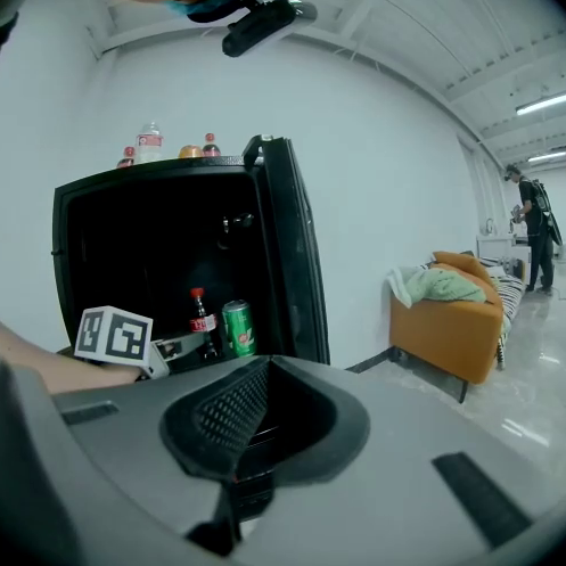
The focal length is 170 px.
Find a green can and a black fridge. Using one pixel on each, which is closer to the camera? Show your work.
Green can: pixel (236, 312), depth ≈ 33.4 cm
Black fridge: pixel (155, 249), depth ≈ 45.1 cm
Compare the depths: 33.4 < 45.1
Closer: green can
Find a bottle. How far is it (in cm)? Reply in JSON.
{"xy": [203, 322], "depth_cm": 33.5}
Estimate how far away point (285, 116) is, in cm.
79.7
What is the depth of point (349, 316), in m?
0.956
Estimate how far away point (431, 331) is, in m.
0.737
